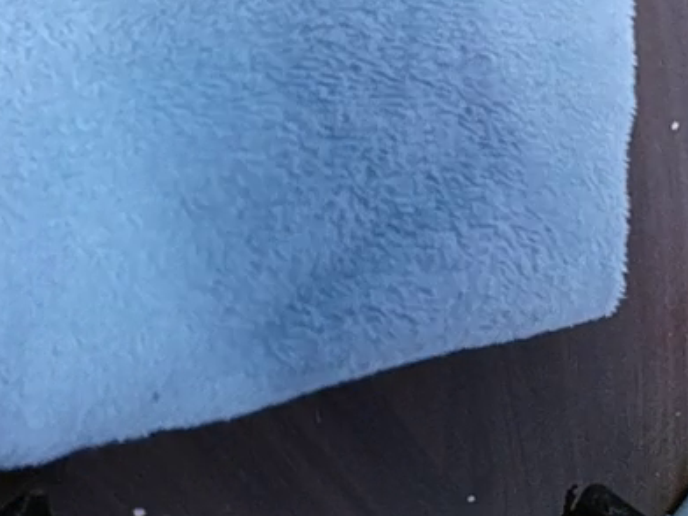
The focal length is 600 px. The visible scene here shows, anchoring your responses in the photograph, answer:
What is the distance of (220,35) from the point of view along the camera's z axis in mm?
86

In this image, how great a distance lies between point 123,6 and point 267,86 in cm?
2.7

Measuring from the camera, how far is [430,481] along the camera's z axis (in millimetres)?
165

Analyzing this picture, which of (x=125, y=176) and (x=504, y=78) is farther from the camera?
(x=504, y=78)

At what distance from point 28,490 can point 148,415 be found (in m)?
0.034

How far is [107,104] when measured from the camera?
0.080 m

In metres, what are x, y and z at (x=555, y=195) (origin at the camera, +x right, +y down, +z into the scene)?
(0.050, -0.014, 0.134)

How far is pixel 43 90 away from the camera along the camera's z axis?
0.243 feet

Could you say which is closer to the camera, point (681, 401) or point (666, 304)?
point (666, 304)

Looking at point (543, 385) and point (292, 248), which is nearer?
point (292, 248)

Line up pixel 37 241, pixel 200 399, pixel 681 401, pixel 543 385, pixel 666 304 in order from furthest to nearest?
pixel 681 401
pixel 666 304
pixel 543 385
pixel 200 399
pixel 37 241

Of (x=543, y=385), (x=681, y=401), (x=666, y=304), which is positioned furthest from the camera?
(x=681, y=401)

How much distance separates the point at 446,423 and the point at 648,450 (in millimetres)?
168

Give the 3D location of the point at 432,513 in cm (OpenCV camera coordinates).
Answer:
(2.8, 7.8, 17.0)

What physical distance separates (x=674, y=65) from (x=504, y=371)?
127 millimetres

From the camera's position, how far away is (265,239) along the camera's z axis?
9.9cm

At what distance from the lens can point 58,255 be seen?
0.081 meters

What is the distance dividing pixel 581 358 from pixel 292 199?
0.139m

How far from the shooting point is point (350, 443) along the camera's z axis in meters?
0.142

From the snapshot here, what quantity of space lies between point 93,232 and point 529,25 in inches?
3.79

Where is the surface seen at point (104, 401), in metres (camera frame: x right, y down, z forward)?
(-0.038, 0.024, 0.089)

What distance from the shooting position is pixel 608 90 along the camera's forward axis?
138 mm

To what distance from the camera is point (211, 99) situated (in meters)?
0.088
